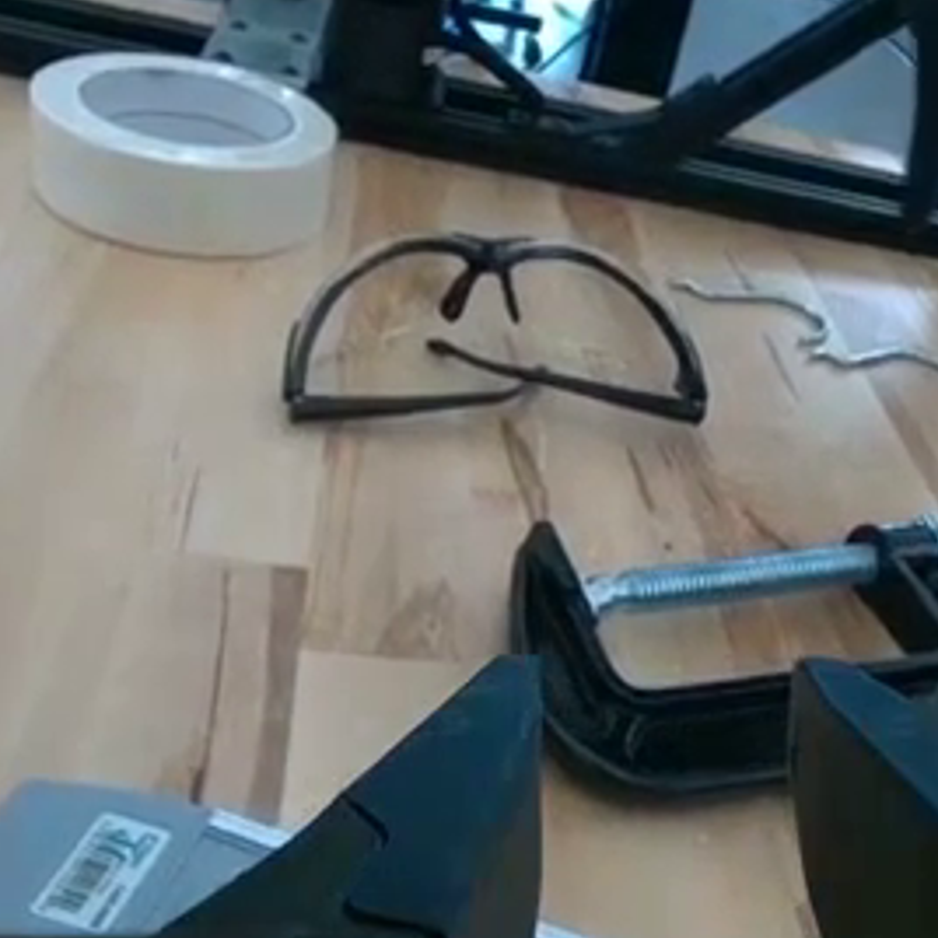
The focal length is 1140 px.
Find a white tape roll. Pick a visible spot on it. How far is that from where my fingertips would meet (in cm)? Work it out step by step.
Where the fingertips would meet: pixel (695, 710), depth ≈ 11.0 cm
White tape roll: pixel (180, 145), depth ≈ 41.6 cm
Forward = object depth - fingertip depth = 41.6 - 11.0 = 30.6 cm
Right of the fingertips ≈ -16.1 cm
Down from the fingertips ≈ -15.4 cm
Total distance = √(forward² + right² + down²) = √(30.6² + (-16.1)² + (-15.4)²) = 37.9 cm
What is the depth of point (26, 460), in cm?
31.4
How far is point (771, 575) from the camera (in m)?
0.335
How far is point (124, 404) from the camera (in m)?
0.346
